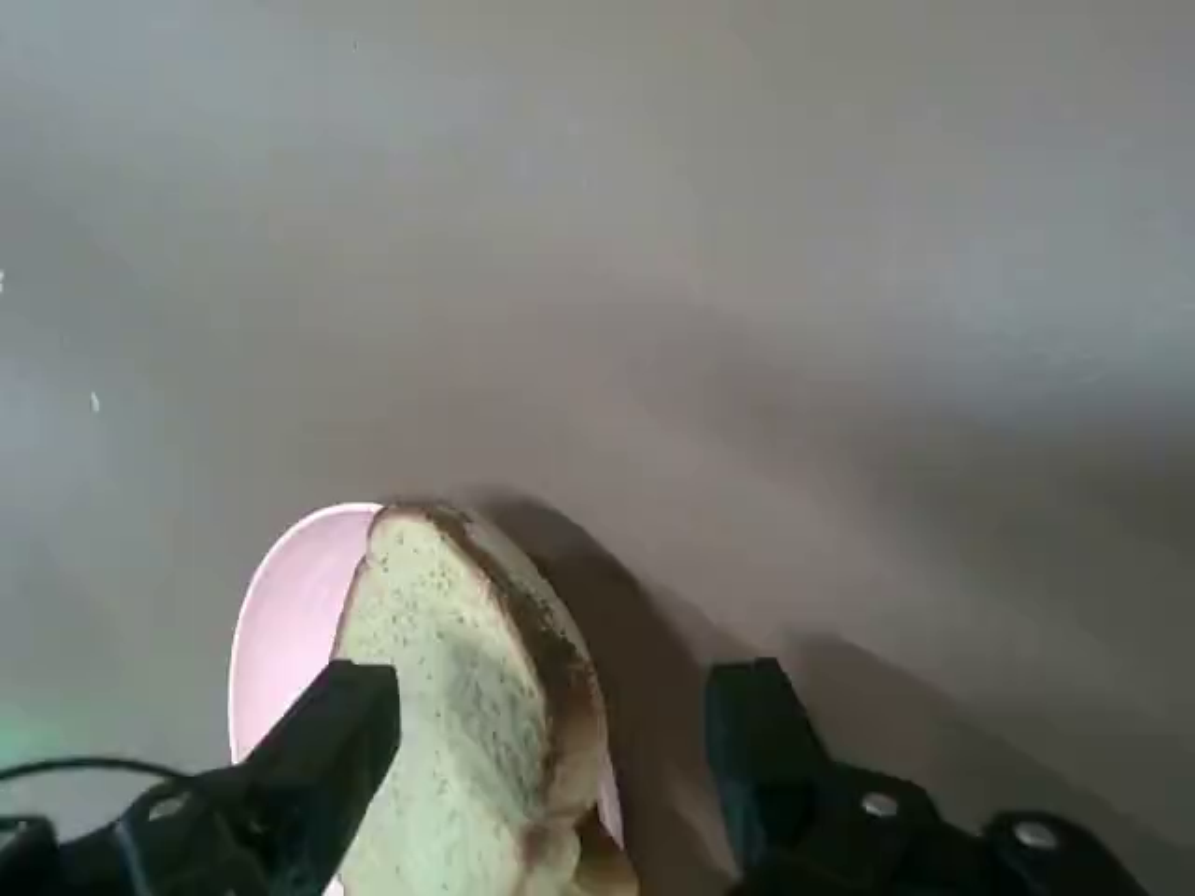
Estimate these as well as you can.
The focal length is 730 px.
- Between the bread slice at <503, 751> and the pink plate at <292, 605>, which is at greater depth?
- the pink plate
